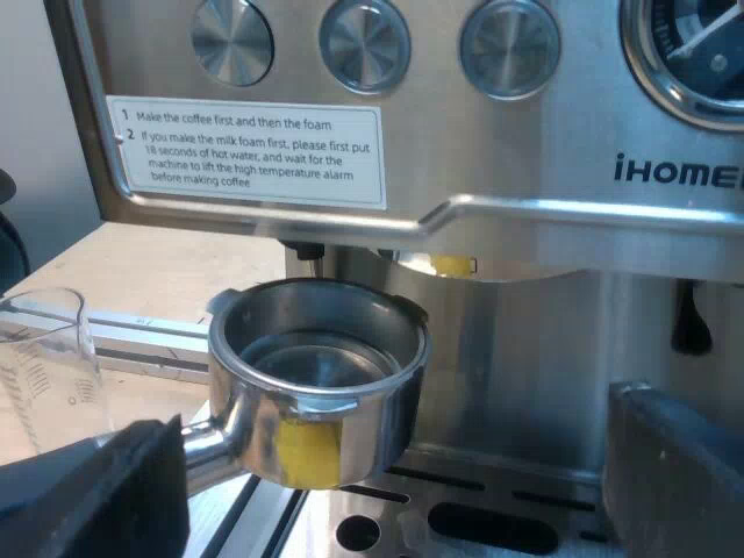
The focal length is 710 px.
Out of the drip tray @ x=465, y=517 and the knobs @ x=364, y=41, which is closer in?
knobs
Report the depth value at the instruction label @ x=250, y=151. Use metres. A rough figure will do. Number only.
0.17
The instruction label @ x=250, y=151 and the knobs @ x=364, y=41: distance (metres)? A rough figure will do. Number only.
0.04
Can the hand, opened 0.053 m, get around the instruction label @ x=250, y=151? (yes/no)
Yes
